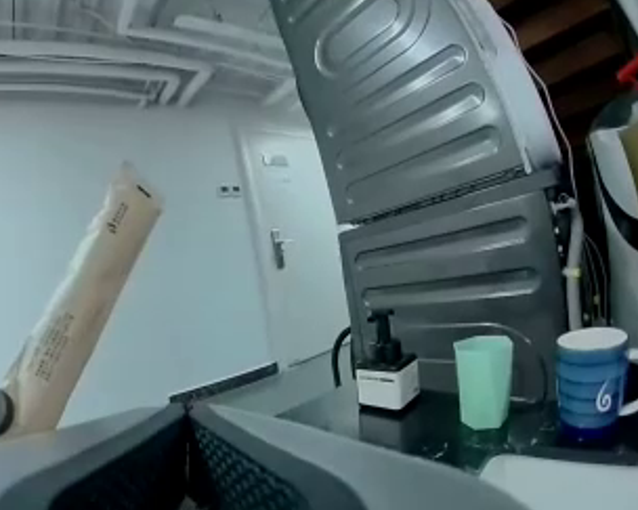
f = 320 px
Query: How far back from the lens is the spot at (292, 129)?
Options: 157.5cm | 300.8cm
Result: 300.8cm
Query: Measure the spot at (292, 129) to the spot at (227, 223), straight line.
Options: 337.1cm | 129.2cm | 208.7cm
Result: 129.2cm
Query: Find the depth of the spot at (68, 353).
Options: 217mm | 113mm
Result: 113mm
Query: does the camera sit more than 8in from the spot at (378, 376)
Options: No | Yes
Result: Yes
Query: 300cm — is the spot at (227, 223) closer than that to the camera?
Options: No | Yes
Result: Yes
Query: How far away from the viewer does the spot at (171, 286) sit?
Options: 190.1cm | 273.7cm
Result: 190.1cm
